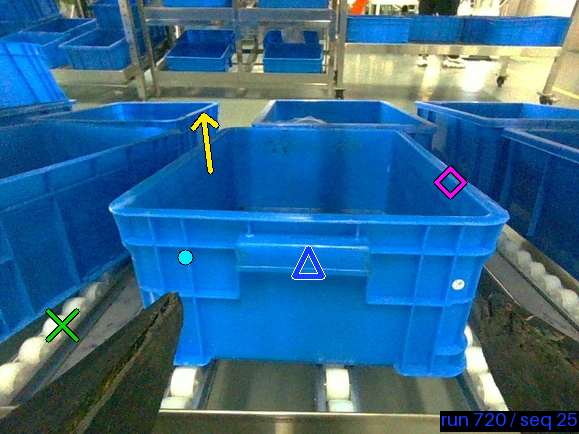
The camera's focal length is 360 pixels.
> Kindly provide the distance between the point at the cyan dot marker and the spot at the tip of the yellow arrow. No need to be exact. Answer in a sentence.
Measured point to point, the point at the cyan dot marker and the spot at the tip of the yellow arrow are 709 mm apart.
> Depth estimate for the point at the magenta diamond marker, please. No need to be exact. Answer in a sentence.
The camera sees the point at the magenta diamond marker at a depth of 367 mm.
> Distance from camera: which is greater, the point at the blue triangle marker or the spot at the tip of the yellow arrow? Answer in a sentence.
Of the point at the blue triangle marker and the spot at the tip of the yellow arrow, the camera is farther from the spot at the tip of the yellow arrow.
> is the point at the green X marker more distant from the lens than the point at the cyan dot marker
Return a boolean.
True
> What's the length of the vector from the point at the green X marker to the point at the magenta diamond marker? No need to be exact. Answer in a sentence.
The 3D distance between the point at the green X marker and the point at the magenta diamond marker comes to 449 mm.
